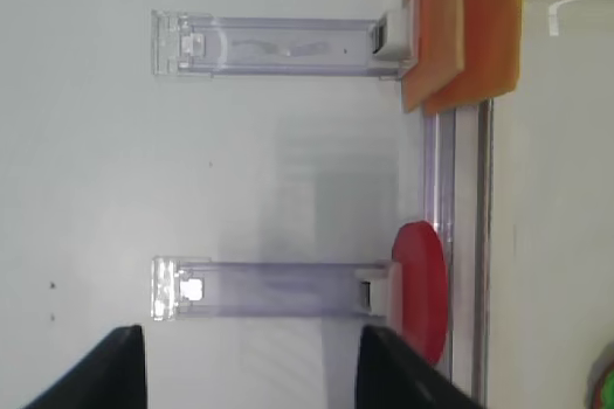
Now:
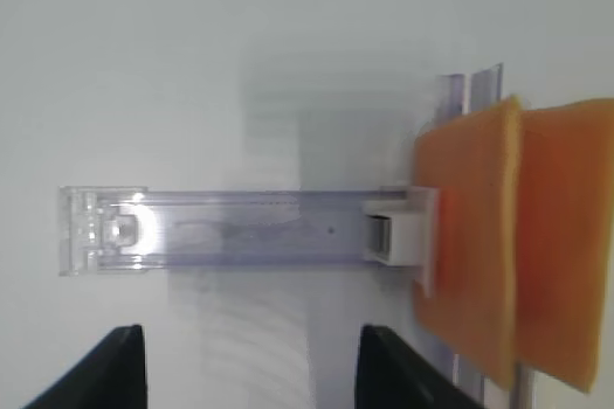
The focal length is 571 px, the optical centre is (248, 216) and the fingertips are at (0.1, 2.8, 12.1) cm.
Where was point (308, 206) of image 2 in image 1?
[329, 32]
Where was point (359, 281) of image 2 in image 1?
[366, 91]
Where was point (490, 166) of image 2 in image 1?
out of view
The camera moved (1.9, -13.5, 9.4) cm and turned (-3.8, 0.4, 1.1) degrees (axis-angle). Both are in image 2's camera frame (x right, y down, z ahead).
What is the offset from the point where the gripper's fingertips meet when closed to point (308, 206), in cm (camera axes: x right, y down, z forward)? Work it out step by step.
In image 1: (329, 32)
Lens distortion: small
With the camera's turn undone = (329, 32) rotated by (3.8, -0.4, -1.1) degrees = (323, -12)
Shift in y = -12 - 206 = -218 px
Pixels from centre = -12 - 216 = -228 px
Depth = (focal length * move down - pixels from centre * move ahead) / shift = (571 * (-13.5) - (-228) * 9.4) / (-218) = (-7708.5 - (-2143.2)) / (-218) = -5565.3 / (-218) = 25.5 cm
Right of the camera = (x - centre x) * depth / focal length = (308 - 248) * 25.5 / 571 = 2.7 cm
Down from the camera = (y - centre y) * depth / focal length = (206 - 216) * 25.5 / 571 = -0.4 cm
From the fingertips = (right, down, depth) - fingertips = (2.7, -0.4, 25.5) - (0.1, 2.8, 12.1) = (2.6, -3.2, 13.4) cm
Would the fingertips close on that exact spot? no
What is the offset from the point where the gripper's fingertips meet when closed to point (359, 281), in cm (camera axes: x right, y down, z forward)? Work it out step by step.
In image 1: (366, 91)
Lens distortion: small
With the camera's turn undone = (366, 91) rotated by (3.8, -0.4, -1.1) degrees = (361, 49)
Shift in y = 49 - 281 = -232 px
Pixels from centre = 49 - 216 = -167 px
Depth = (focal length * move down - pixels from centre * move ahead) / shift = (571 * (-13.5) - (-167) * 9.4) / (-232) = (-7708.5 - (-1569.8)) / (-232) = -6138.7 / (-232) = 26.5 cm
Right of the camera = (x - centre x) * depth / focal length = (359 - 248) * 26.5 / 571 = 5.2 cm
Down from the camera = (y - centre y) * depth / focal length = (281 - 216) * 26.5 / 571 = 3.0 cm
From the fingertips = (right, down, depth) - fingertips = (5.2, 3.0, 26.5) - (0.1, 2.8, 12.1) = (5.1, 0.2, 14.4) cm
Would the fingertips close on that exact spot? no
